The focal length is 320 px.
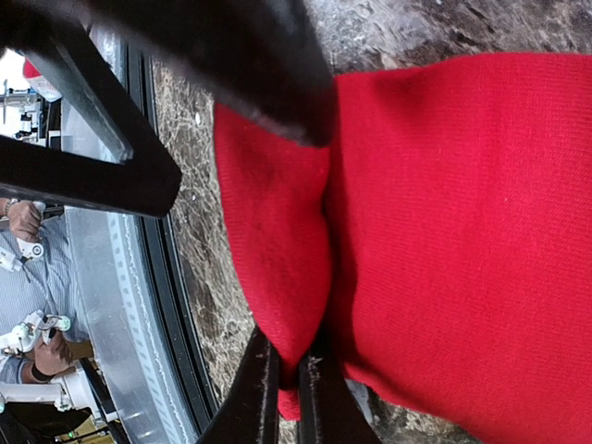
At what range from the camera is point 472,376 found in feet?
0.165

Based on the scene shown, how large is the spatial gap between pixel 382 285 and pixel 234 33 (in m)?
0.056

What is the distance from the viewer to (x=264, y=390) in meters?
0.051

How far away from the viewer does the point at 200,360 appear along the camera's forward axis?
0.505 ft

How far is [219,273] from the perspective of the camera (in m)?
0.126

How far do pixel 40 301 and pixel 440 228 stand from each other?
0.929 metres

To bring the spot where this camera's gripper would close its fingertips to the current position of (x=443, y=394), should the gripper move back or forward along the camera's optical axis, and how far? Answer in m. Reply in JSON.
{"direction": "back", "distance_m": 0.025}

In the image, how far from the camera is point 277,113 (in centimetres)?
3.7

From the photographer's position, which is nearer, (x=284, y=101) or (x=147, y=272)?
(x=284, y=101)

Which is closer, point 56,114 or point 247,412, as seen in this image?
point 247,412

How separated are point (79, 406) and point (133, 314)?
796 mm

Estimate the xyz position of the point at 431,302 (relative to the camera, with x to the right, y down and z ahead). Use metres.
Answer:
(0.029, 0.016, 0.057)

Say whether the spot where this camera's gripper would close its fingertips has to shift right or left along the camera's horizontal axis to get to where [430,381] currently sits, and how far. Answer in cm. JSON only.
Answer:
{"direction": "right", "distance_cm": 3.0}

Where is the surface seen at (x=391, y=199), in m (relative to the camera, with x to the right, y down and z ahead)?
(0.021, -0.005, 0.062)

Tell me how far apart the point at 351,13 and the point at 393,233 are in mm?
57

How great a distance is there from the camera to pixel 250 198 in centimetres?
6.8

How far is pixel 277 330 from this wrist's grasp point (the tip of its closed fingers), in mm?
13

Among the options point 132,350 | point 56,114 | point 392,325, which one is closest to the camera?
point 392,325

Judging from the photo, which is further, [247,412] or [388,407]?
[388,407]

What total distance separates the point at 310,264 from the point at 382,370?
0.031 metres

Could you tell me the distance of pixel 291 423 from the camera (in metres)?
0.106

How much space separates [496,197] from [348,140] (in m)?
0.034

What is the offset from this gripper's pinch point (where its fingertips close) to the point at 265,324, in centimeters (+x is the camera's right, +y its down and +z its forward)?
(-0.6, -0.7, -1.0)

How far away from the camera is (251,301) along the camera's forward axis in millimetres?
71

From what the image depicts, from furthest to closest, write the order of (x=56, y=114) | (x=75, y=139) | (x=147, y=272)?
(x=56, y=114), (x=75, y=139), (x=147, y=272)

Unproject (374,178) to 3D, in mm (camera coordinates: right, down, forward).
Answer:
(18, -9, 64)

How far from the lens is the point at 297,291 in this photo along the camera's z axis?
69mm
